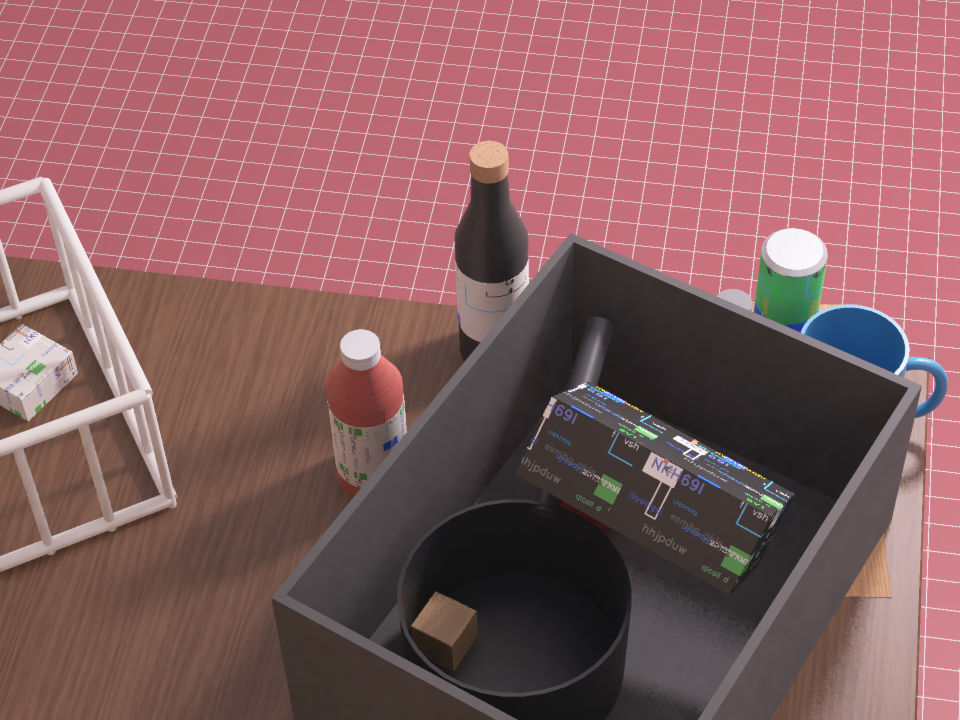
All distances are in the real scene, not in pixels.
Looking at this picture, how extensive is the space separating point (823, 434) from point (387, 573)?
0.356 meters

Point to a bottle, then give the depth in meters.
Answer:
(488,248), 1.613 meters

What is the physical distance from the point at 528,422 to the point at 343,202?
1128 mm

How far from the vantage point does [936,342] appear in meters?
2.560

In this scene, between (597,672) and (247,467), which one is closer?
(597,672)

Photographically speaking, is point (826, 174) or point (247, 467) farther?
point (826, 174)

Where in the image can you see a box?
(654, 485)

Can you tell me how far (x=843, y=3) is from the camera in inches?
117.40

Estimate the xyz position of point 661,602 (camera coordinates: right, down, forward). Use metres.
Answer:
(0.141, 0.188, 1.571)

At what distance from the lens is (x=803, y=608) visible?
4.723ft

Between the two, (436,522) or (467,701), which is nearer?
(467,701)

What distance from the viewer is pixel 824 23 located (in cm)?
295.4

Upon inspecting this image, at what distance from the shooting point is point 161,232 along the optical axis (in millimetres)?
2716

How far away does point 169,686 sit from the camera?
1.538m

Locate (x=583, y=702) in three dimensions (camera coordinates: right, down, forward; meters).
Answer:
(0.074, 0.245, 1.450)

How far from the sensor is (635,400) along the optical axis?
168.9cm

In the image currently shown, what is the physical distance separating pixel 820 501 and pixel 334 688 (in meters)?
0.442

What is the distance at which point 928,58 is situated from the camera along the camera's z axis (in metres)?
2.901

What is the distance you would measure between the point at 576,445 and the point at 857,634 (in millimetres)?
292
